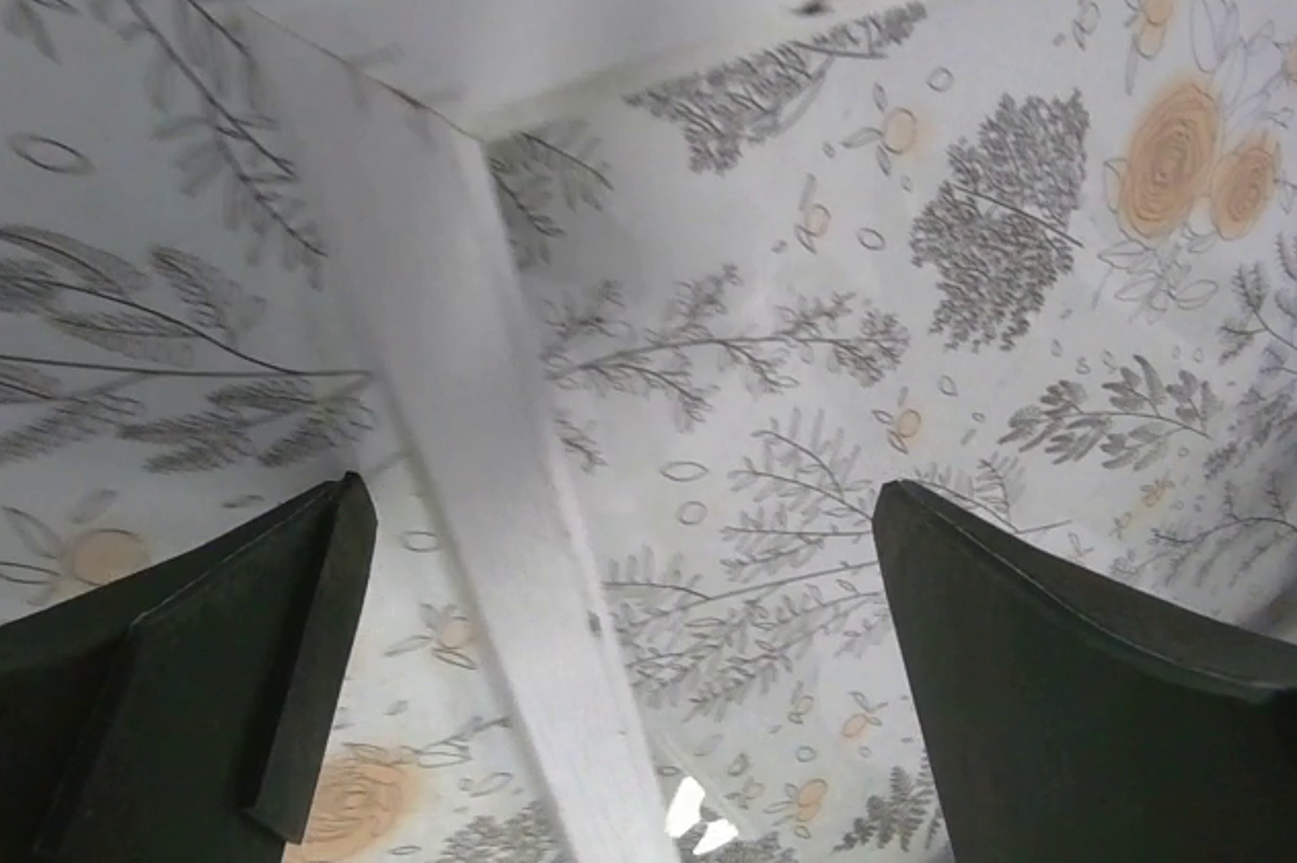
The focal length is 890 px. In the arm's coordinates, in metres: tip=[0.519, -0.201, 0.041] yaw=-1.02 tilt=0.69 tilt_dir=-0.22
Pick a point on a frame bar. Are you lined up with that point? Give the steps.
Frame bar: pixel (479, 411)
Spot straight below the gripper: (561, 435)
Offset right in the picture ≈ -0.016 m
Offset up in the picture ≈ 0.009 m
Picture right, in the arm's axes = (cos(yaw), sin(yaw)) = (cos(-1.02), sin(-1.02)) = (0.523, -0.852)
Picture up, in the arm's axes = (-sin(yaw), cos(yaw)) = (0.852, 0.523)
Move = offset right * picture right + offset up * picture up = -0.016 * (0.523, -0.852) + 0.009 * (0.852, 0.523) = (-0.001, 0.018) m
Target = tip + move = (0.519, -0.201) + (-0.001, 0.018) = (0.518, -0.183) m
Distance to move = sqrt((-0.001)^2 + 0.018^2) = 0.018 m
Lined up (within 0.02 m)? 0.018 < 0.02, so yes
